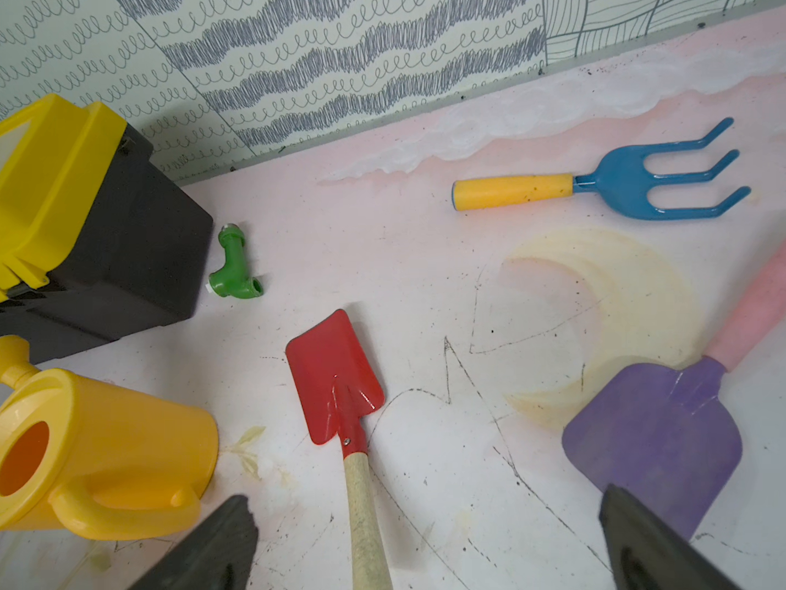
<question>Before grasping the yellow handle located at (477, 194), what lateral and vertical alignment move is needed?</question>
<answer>4.5 cm right, 2.2 cm up</answer>
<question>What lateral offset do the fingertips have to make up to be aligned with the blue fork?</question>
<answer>15.8 cm right</answer>
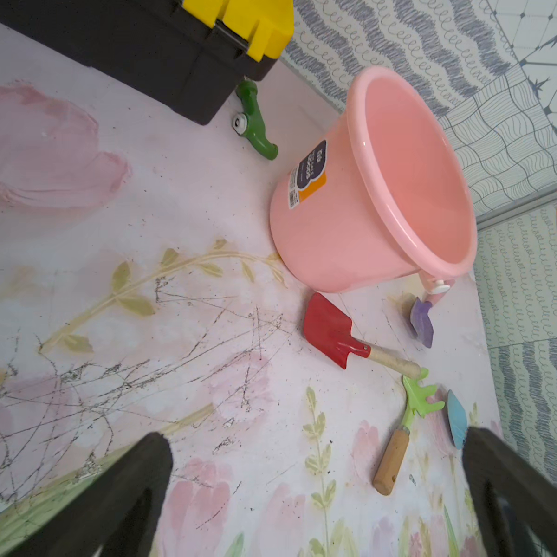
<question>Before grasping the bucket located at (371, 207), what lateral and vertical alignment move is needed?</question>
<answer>4.5 cm right, 1.4 cm up</answer>
